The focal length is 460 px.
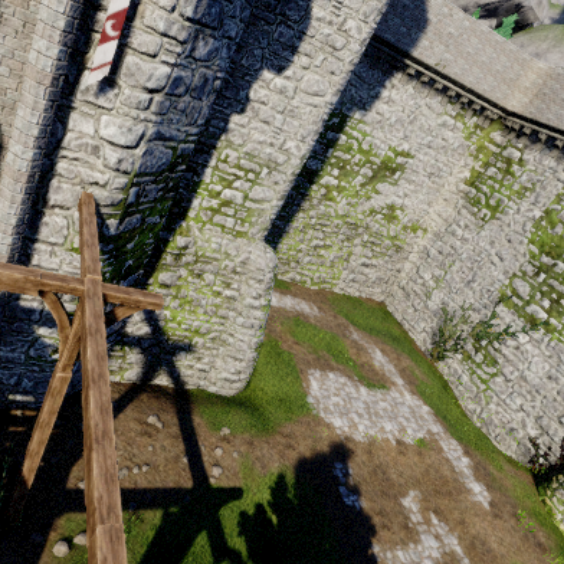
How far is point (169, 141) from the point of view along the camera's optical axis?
1045 centimetres

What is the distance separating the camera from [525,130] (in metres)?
26.4

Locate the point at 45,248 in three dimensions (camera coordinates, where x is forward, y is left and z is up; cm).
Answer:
(987, 545, 78)

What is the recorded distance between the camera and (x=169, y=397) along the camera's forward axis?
16172 millimetres

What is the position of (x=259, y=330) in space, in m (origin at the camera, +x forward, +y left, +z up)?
(17.08, 0.91, -1.75)

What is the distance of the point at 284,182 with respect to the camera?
15.2m

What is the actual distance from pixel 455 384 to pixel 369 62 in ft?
57.8

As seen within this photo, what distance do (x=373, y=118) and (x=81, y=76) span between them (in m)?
19.1

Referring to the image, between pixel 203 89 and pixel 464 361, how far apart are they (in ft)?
72.2

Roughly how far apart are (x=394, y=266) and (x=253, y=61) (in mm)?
20731

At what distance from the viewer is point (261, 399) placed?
60.8 feet

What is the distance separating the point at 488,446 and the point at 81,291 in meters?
21.6

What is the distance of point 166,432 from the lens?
46.7 ft

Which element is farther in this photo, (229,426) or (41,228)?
(229,426)

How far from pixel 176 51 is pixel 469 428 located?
21.7 m

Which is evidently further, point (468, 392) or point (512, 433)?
point (468, 392)

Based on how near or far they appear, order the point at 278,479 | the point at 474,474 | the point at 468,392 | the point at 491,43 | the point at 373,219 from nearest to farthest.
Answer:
the point at 278,479 < the point at 474,474 < the point at 491,43 < the point at 468,392 < the point at 373,219

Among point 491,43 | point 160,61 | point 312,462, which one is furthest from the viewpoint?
point 491,43

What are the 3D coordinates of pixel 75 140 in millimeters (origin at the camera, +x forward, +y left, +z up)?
(8810, 4233, 2907)

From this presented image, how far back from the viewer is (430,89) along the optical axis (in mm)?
24957

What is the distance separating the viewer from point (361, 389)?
72.5 ft

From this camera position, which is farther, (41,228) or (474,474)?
(474,474)

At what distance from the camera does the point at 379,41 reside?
2193 cm
